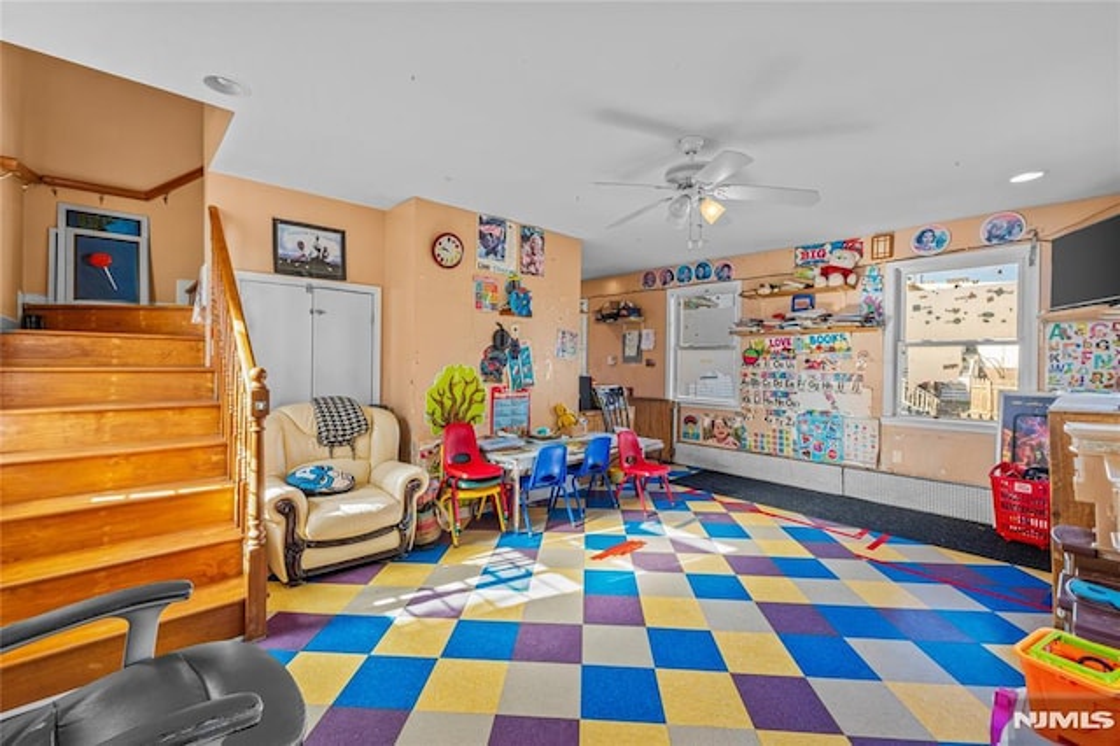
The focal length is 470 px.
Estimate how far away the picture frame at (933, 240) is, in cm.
435.5
